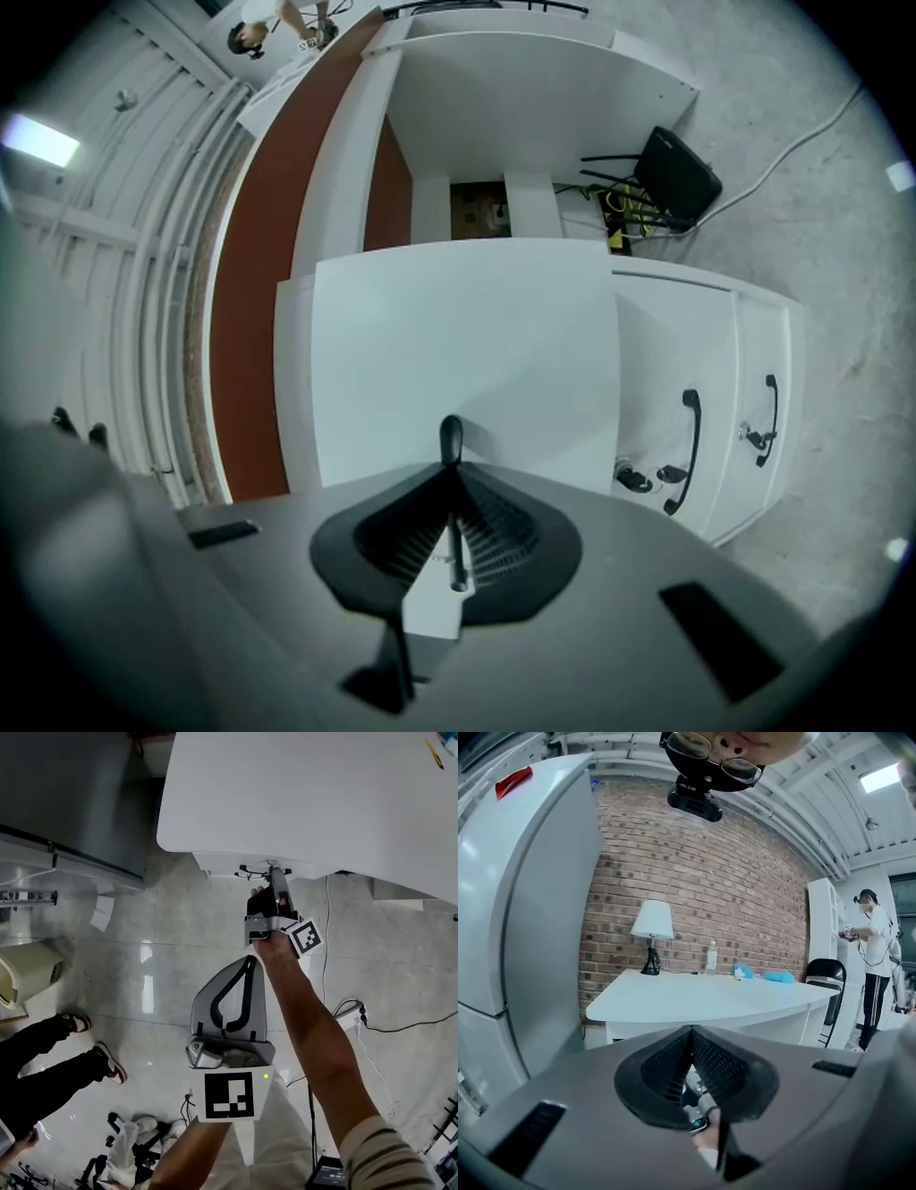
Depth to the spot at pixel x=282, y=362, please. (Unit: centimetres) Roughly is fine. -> 16
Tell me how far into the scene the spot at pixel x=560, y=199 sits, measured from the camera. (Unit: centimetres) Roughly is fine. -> 59
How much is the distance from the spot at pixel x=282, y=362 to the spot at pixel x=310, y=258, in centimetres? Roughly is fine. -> 10
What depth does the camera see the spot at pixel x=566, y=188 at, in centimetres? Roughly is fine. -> 56
